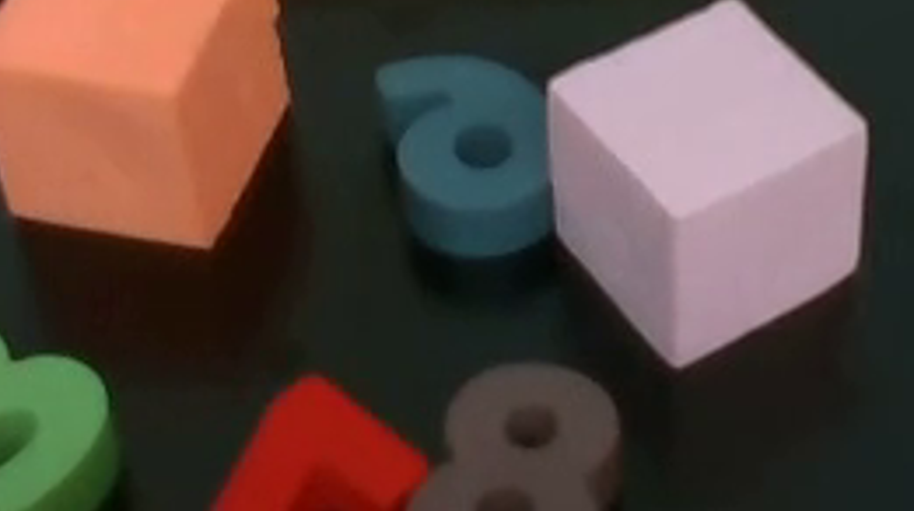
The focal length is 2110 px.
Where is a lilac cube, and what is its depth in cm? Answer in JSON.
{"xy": [702, 173], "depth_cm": 33.3}
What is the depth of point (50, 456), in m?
0.317
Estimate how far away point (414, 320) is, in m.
0.356
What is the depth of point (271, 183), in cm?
38.0
